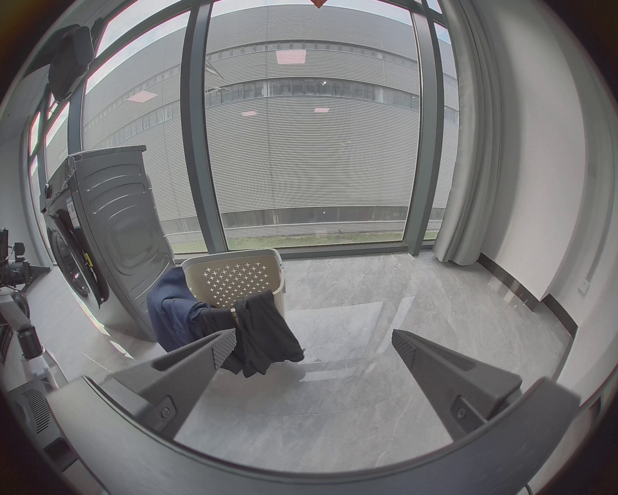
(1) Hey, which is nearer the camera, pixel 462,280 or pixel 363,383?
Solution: Pixel 363,383
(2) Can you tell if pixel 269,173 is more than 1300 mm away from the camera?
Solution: No
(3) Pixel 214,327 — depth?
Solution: 378 mm
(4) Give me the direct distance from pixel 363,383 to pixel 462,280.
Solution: 990 mm
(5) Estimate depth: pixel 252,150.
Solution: 908 mm
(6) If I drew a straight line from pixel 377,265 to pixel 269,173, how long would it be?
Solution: 933 mm
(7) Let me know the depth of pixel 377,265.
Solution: 1098 mm
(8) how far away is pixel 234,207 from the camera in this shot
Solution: 1067 mm
